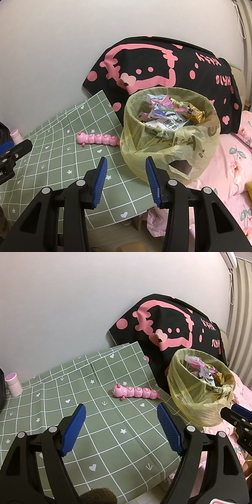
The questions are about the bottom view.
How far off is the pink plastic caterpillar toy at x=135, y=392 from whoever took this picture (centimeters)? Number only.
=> 35
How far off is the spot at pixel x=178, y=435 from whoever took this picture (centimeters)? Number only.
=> 7
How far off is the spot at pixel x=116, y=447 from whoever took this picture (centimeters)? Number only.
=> 21
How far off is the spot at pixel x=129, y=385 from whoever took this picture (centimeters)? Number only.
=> 39
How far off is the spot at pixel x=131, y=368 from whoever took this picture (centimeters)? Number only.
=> 39
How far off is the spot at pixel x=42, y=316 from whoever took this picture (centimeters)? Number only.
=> 27
